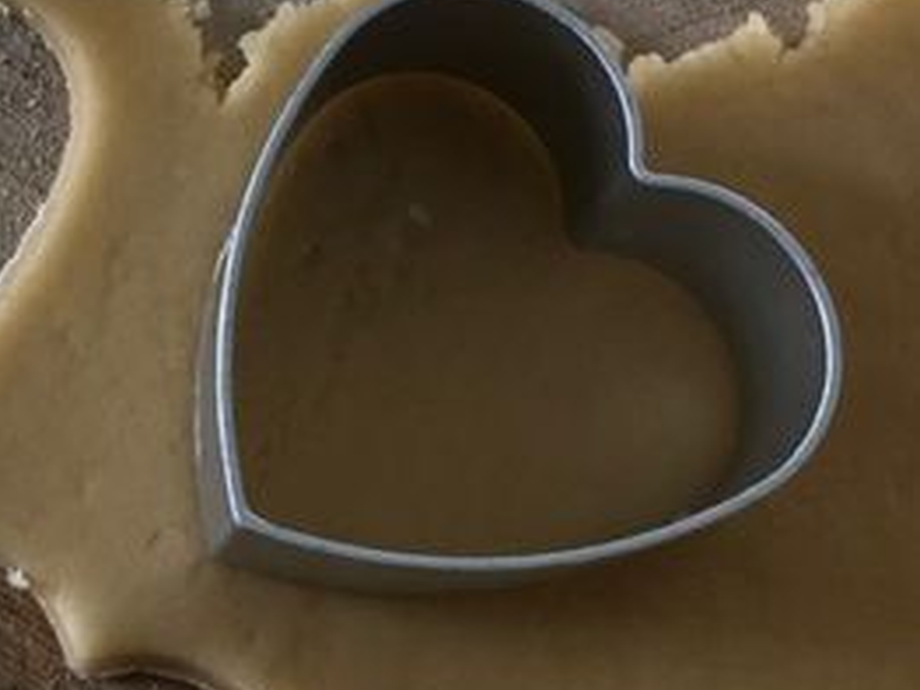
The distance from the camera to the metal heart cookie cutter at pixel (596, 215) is 433 millimeters.
